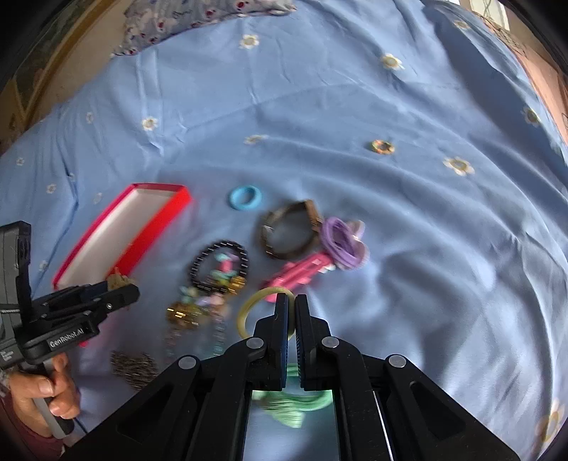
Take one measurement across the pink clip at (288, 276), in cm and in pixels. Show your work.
Real size ≈ 5.6 cm
Endpoints: (262, 287), (332, 259)
Apparent size = sqrt((332 - 262)^2 + (287 - 259)^2) = 75 px
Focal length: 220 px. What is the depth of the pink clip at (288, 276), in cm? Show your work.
Depth = focal length * real size / apparent size = 220 * 5.6 / 75 = 16.4 cm
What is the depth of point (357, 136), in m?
0.295
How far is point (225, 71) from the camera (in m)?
0.384
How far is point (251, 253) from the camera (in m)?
0.203
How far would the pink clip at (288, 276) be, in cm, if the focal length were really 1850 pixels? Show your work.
Depth = focal length * real size / apparent size = 1850 * 5.6 / 75 = 138.1 cm
